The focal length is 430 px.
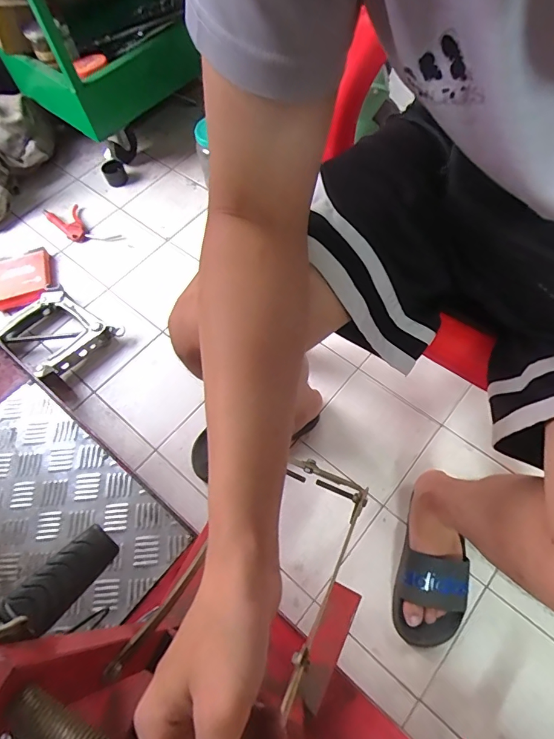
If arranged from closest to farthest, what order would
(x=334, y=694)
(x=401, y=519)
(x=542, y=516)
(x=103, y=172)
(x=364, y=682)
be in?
(x=542, y=516)
(x=334, y=694)
(x=364, y=682)
(x=401, y=519)
(x=103, y=172)

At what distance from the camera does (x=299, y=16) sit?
202 mm

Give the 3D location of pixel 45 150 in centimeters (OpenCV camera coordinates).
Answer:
(-64.1, -60.6, 118.2)

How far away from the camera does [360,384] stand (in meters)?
0.88

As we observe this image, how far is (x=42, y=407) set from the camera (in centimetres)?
67.9

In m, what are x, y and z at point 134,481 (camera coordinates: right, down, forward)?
(-0.208, 0.163, 0.624)

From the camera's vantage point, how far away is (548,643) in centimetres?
65.6

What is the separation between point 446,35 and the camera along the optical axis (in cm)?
20.2

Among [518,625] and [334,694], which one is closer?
[334,694]

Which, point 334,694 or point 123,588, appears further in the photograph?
point 123,588

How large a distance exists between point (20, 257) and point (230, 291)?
959 mm

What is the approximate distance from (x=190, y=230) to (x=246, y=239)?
92.3cm

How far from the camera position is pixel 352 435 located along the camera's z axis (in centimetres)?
83.0

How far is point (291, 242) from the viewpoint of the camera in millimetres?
314

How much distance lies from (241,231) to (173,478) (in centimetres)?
61.1

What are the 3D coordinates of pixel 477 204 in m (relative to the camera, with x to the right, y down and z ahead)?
(0.168, -0.138, 0.357)

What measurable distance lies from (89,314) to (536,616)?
1.01 meters

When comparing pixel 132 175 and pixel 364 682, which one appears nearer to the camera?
pixel 364 682

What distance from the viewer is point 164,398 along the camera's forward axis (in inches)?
34.86

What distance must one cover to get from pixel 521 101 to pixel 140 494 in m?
0.60

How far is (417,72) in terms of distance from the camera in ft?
0.72

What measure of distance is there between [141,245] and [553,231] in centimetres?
96.2

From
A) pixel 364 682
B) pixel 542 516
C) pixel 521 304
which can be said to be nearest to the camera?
pixel 542 516
